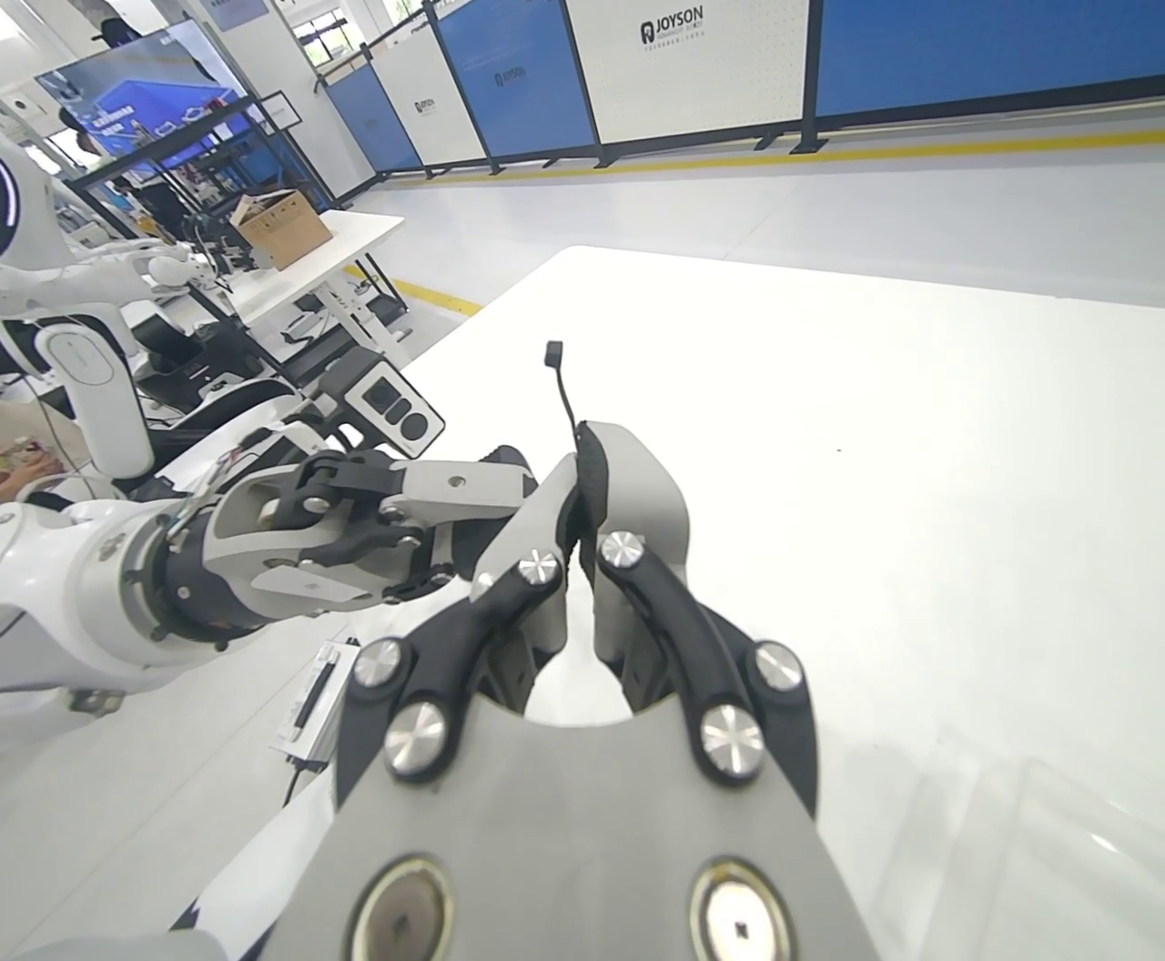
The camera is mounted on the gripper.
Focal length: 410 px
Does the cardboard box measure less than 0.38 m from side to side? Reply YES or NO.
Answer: YES
